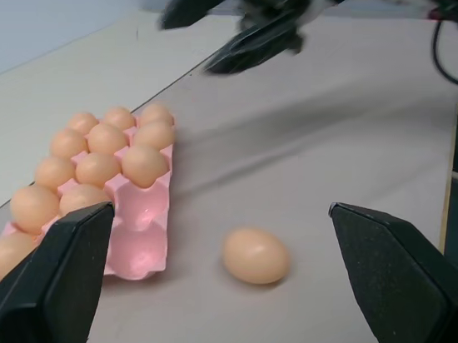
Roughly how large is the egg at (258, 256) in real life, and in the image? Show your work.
Actual size ≈ 4.4 cm
Endpoints: (223, 256), (288, 256)
Apparent size = 288 - 223 = 65 px
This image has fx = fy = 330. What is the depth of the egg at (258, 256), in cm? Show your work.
Distance = focal length * actual size / apparent size = 330 * 4.4 / 65 = 22.3 cm
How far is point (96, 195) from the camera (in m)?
0.27
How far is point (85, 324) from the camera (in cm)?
7.6
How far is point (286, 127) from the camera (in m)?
0.37
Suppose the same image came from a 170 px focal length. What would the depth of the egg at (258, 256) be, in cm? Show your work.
Distance = focal length * actual size / apparent size = 170 * 4.4 / 65 = 11.5 cm
